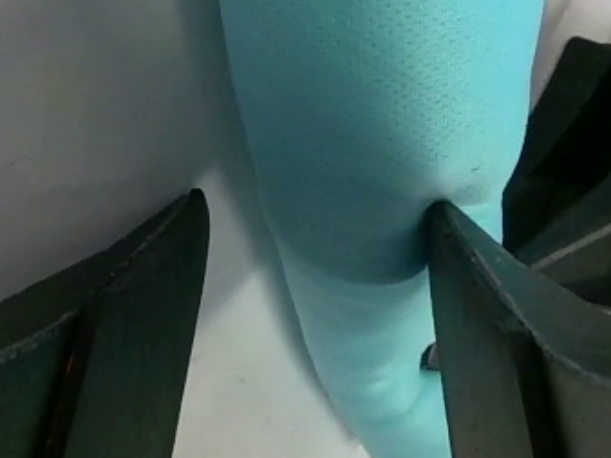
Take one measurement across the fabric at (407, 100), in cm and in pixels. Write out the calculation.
Physical size ≈ 6.1 cm
Edge pixels: (238, 99), (529, 102)
Apparent size = sqrt((529 - 238)^2 + (102 - 99)^2) = 291 px
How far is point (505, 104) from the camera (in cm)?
14.1
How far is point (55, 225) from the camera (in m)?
0.12
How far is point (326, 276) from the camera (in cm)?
16.1
